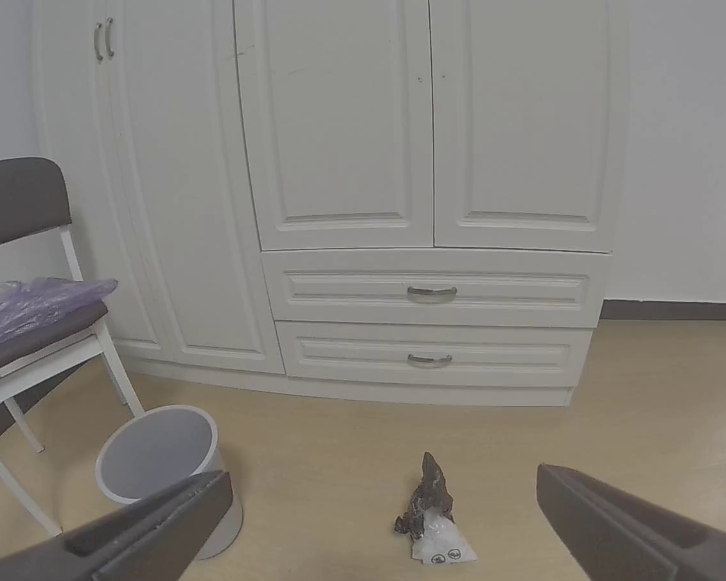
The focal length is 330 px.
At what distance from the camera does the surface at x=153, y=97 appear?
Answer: The surface at x=153, y=97 sits about 66.4 cm away.
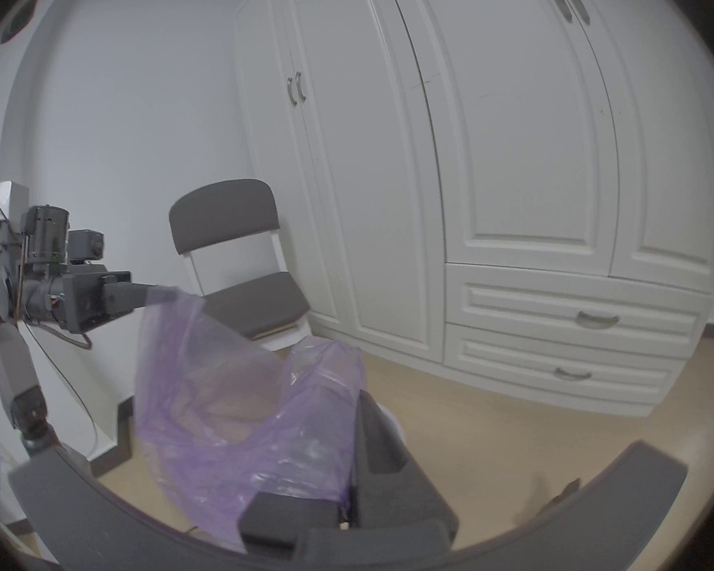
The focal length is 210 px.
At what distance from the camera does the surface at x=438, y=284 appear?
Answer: The surface at x=438, y=284 sits about 57.1 cm away.
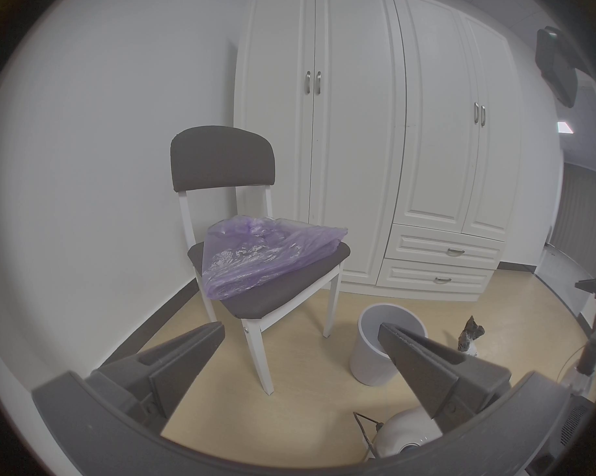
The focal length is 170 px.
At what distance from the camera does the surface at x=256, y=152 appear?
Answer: The surface at x=256, y=152 sits about 57.9 cm away.
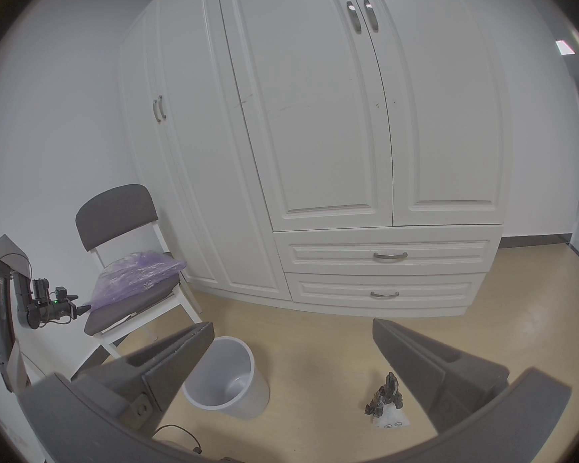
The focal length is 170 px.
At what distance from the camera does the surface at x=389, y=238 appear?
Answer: The surface at x=389, y=238 sits about 48.5 cm away.
